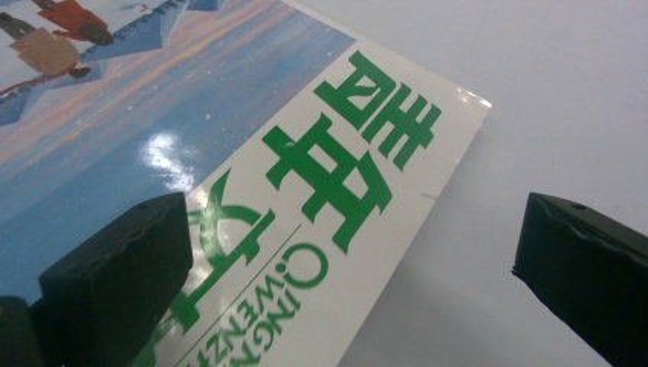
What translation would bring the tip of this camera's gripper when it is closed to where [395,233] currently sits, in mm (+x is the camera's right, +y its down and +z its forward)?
(16, 11, 2)

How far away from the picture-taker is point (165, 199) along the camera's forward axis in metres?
0.079

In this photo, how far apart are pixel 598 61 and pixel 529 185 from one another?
0.115 meters

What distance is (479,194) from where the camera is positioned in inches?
5.75

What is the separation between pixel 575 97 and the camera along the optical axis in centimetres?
18.2

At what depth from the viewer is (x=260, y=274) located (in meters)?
0.104

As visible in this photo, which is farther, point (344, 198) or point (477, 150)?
point (477, 150)

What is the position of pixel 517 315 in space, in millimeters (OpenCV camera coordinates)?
(71, 49, 121)

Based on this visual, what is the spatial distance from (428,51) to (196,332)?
0.182 meters

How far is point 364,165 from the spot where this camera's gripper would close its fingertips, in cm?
2.1

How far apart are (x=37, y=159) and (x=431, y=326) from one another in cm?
15.2

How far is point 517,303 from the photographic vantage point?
4.87 inches

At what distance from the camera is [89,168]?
0.385ft

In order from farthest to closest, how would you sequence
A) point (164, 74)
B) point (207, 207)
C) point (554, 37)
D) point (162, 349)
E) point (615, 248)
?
point (554, 37) → point (164, 74) → point (207, 207) → point (162, 349) → point (615, 248)

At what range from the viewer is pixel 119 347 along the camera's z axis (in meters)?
0.061

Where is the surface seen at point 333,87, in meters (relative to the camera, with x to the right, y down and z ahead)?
(0.005, -0.042, 0.147)

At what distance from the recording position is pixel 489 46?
0.198m

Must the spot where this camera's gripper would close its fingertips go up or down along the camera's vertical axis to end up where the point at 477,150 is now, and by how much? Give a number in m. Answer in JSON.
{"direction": "up", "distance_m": 0.022}

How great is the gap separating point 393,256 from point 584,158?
12.1 cm

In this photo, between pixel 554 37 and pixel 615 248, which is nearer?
pixel 615 248

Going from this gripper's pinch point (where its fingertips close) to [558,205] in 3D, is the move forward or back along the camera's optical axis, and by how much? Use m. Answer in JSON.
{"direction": "back", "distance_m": 0.039}

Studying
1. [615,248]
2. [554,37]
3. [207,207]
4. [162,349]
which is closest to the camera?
[615,248]

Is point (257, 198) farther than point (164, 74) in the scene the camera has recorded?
No

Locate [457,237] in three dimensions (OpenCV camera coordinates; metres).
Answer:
(0.055, 0.022, 0.135)

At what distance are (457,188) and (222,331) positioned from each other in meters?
0.110

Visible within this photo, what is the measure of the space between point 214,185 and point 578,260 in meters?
0.105

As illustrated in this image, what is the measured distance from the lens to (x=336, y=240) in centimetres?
11.2
